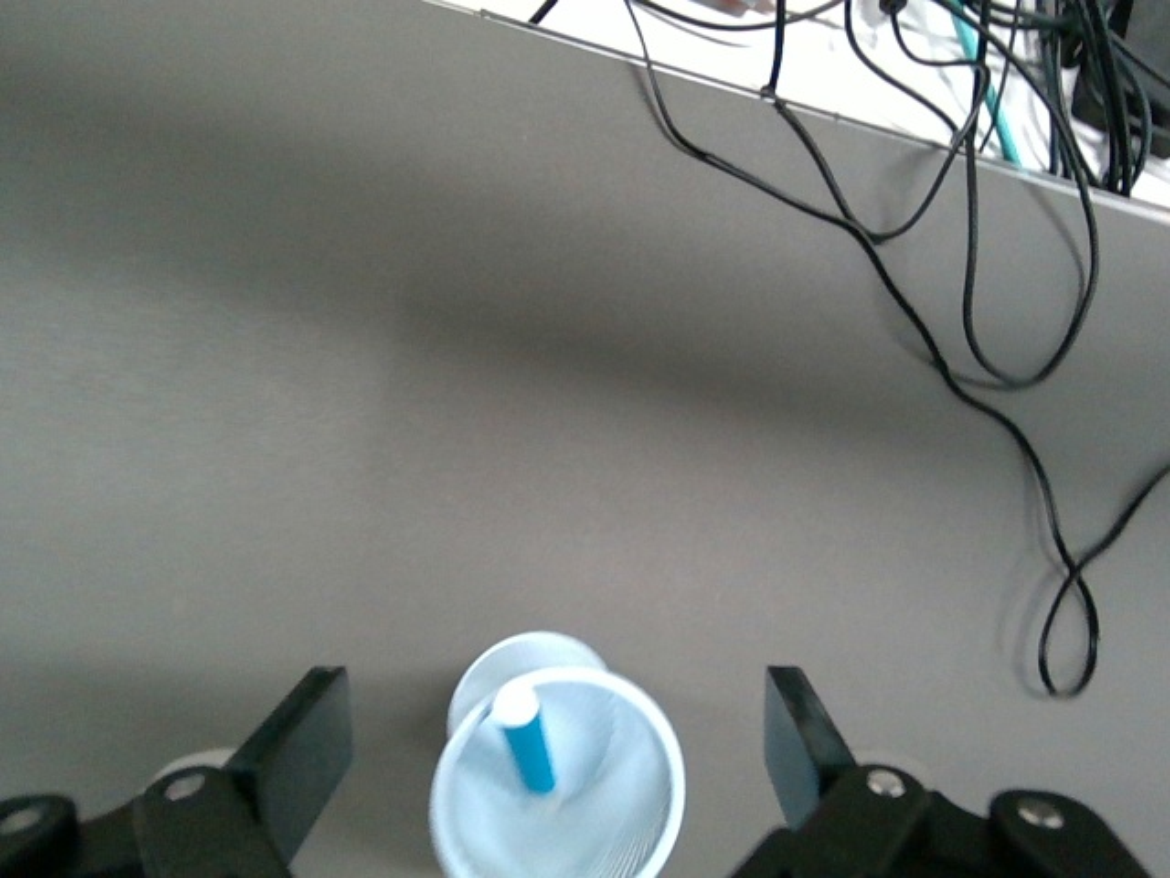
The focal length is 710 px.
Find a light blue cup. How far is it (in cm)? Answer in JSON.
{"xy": [622, 813], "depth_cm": 29.3}
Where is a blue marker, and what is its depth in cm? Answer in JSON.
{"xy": [527, 747], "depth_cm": 24.5}
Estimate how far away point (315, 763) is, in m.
0.133
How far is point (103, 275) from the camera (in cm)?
34.0
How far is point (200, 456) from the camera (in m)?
0.335
